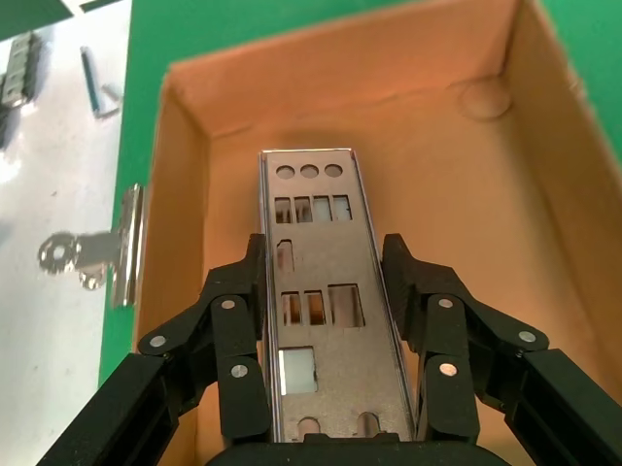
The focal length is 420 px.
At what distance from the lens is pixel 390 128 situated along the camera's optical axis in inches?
9.43

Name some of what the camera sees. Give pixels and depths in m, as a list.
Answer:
- plate [317, 290]: 0.157 m

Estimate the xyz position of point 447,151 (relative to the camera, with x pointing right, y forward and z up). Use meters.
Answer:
(0.073, 0.228, 0.043)

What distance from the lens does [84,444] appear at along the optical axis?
0.248ft

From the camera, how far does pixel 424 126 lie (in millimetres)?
236

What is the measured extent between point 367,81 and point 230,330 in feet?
0.568

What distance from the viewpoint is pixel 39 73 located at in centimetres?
52.6

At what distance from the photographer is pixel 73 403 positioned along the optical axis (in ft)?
1.105

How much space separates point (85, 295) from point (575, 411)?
0.391 meters

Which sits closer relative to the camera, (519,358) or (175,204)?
(519,358)

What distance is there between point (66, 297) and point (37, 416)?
0.335 feet

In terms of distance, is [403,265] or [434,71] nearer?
[403,265]

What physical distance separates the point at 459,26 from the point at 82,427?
0.222 m

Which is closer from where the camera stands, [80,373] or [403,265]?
[403,265]

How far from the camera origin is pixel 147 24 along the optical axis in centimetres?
33.7

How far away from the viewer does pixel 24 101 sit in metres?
0.500

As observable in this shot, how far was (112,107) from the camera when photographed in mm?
464

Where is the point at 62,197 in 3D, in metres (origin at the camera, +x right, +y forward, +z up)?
(-0.260, 0.431, 0.037)
